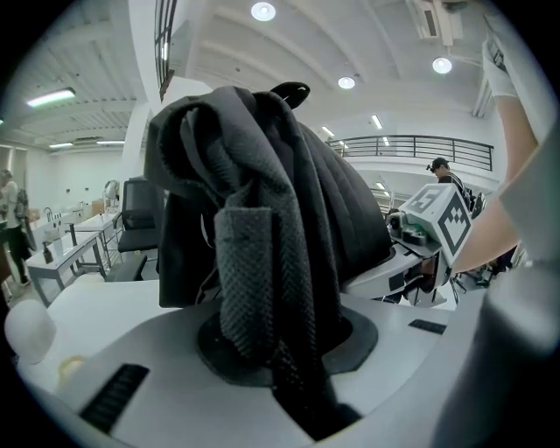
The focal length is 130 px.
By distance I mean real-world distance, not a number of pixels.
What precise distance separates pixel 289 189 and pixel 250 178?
0.075 ft

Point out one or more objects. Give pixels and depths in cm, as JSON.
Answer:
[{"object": "narrow woven shoulder strap", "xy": [254, 280], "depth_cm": 5.8}]

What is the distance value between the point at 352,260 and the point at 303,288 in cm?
9.8

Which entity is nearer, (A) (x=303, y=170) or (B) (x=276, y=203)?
(B) (x=276, y=203)

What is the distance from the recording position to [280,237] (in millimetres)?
67

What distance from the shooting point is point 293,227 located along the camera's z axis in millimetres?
67

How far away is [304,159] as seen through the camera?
9.8 centimetres

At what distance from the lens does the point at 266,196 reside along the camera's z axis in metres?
0.071

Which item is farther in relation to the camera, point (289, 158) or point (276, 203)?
point (289, 158)

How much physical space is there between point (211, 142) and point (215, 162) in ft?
0.052

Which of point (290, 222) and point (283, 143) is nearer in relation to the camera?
point (290, 222)

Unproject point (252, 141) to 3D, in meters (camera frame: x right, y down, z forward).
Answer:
(-0.017, -0.048, 0.069)

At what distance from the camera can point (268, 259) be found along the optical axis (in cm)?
6.1

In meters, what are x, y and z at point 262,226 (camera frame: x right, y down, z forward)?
(-0.009, 0.001, 0.061)

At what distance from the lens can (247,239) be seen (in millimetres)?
60

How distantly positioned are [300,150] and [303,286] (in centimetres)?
10.0

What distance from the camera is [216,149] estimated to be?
73mm

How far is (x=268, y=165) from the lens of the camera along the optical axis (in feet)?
0.228
